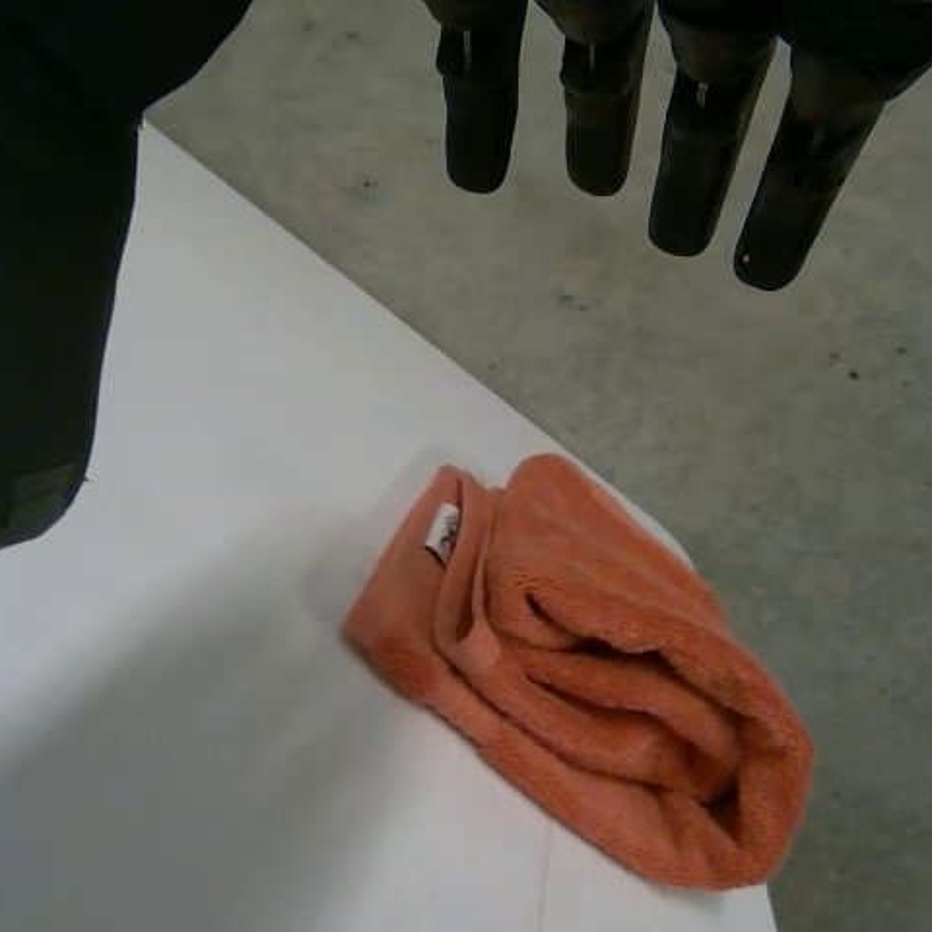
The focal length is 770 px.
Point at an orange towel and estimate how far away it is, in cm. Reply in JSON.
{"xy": [593, 672], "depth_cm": 30.8}
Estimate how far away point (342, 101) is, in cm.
65.6
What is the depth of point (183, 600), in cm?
27.3
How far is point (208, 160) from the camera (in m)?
0.695
